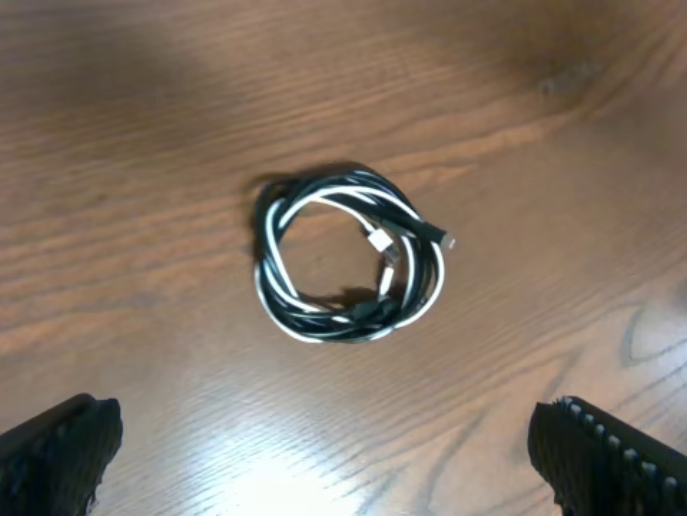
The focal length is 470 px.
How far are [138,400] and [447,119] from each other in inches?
12.37

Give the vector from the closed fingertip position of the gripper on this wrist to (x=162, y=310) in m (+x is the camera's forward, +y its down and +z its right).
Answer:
(0.203, 0.000, -0.114)

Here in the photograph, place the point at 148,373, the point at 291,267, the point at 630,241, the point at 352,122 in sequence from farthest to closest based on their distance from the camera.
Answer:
the point at 630,241 > the point at 352,122 > the point at 291,267 > the point at 148,373

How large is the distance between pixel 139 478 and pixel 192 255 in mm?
143

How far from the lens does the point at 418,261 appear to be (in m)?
0.345

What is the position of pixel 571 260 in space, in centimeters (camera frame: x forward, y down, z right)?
(41.9, 0.2, 20.3)

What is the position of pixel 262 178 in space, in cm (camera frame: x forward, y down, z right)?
(33.0, -5.7, -5.8)

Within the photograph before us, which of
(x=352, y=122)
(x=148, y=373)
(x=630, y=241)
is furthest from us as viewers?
(x=630, y=241)

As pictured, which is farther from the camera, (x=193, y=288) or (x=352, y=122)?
(x=352, y=122)

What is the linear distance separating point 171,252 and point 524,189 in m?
0.297

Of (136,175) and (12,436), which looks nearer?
(12,436)

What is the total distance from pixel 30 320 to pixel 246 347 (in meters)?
0.132

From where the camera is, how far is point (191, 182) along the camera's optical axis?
0.313m

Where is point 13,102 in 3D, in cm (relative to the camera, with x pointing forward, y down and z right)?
(28.1, -9.7, -20.6)

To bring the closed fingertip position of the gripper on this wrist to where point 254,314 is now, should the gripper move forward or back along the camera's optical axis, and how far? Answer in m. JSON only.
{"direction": "forward", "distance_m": 0.223}

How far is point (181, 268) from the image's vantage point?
30.5 cm

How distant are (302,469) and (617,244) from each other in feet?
1.139

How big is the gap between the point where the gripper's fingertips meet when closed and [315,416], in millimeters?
244

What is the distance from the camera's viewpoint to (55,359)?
0.274 metres

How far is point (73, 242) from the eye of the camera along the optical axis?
0.932 ft

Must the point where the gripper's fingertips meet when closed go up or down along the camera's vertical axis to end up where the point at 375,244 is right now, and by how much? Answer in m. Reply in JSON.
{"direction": "up", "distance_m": 0.044}

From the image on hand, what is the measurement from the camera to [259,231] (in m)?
0.314

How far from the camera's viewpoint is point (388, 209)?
1.116 ft

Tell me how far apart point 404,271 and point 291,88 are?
16.2 centimetres

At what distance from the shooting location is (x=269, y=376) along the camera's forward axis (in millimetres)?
317

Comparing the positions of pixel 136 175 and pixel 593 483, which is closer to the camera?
pixel 593 483

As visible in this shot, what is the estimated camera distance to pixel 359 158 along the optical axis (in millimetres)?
358
